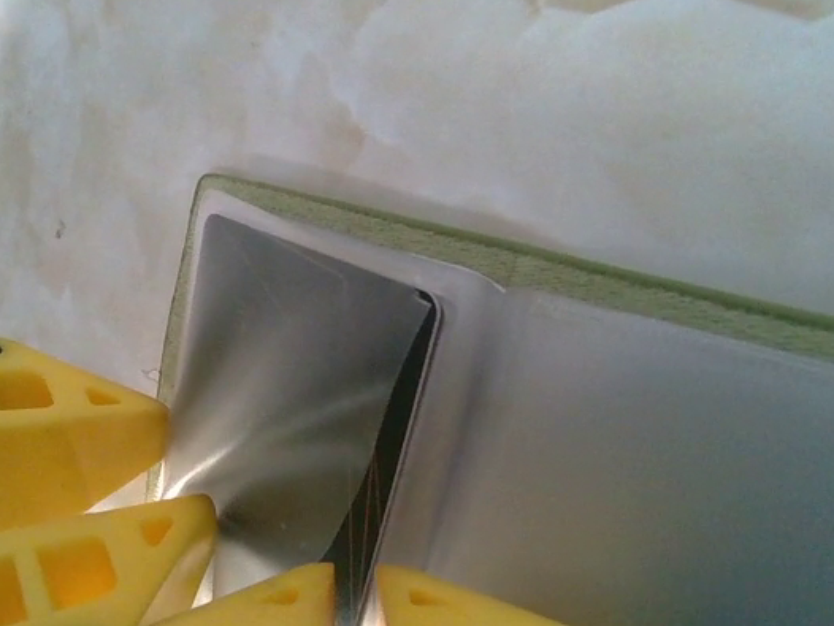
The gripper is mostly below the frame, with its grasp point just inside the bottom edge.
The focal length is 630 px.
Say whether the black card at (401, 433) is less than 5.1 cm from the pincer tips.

yes

